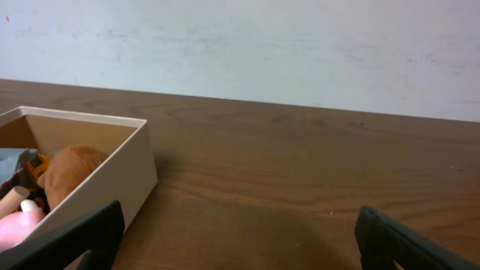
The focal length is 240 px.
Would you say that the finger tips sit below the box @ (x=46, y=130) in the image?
Yes.

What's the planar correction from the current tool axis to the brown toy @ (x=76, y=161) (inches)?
The gripper should go 6 inches to the left and 2 inches down.

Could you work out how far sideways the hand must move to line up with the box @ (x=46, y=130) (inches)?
Roughly 10 inches to the left.

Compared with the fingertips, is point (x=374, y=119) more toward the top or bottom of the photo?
Point (x=374, y=119) is closer to the top edge than the fingertips.

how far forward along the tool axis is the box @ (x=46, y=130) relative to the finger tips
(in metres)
About 0.23 metres, forward only.

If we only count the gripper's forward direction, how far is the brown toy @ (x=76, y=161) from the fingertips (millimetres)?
I'd say 137 millimetres.

